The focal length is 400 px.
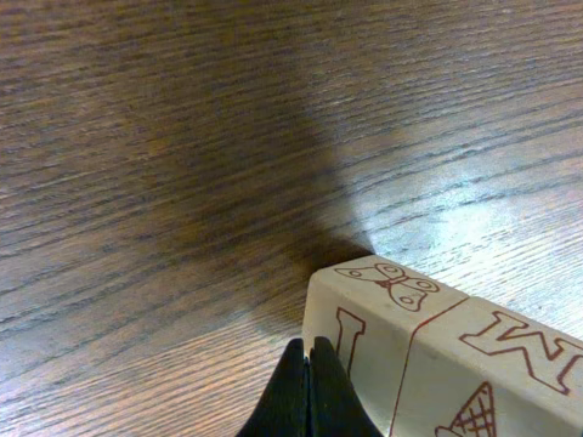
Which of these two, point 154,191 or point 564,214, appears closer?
point 154,191

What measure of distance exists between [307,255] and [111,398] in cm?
6.2

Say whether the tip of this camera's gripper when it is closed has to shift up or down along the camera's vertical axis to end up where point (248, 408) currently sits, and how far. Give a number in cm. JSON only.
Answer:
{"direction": "down", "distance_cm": 2.3}

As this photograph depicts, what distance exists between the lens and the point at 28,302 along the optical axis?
0.291ft

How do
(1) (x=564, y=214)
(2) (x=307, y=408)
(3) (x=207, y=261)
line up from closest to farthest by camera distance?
(2) (x=307, y=408)
(3) (x=207, y=261)
(1) (x=564, y=214)

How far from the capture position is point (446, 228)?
126mm

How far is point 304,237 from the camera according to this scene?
108 millimetres

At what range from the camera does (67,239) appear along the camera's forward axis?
8.8 cm

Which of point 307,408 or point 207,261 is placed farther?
point 207,261

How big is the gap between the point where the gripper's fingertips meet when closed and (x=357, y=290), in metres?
0.020

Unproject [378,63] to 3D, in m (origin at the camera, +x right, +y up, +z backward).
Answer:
(0.023, 0.040, -0.101)

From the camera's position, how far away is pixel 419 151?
11.3 centimetres

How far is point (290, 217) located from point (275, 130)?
2.3 cm

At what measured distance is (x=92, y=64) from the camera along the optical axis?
0.080 m

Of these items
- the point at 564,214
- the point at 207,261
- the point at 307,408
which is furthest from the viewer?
the point at 564,214

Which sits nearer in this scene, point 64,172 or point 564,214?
point 64,172

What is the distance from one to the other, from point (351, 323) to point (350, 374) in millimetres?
13

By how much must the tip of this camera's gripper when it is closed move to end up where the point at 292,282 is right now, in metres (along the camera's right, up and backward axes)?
(-0.004, 0.016, -0.016)

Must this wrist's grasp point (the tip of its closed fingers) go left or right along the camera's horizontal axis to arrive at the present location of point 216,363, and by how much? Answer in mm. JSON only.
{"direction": "left", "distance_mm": 25}

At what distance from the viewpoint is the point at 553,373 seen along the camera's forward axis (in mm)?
73

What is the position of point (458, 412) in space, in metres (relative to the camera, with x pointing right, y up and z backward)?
(0.033, -0.039, -0.076)

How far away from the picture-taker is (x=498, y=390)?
0.232 ft

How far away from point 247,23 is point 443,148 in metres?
0.067

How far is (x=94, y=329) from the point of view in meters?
0.095

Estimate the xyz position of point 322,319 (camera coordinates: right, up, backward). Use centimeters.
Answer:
(0.8, -2.7, -10.3)

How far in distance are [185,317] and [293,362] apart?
36 millimetres

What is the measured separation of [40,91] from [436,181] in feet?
0.336
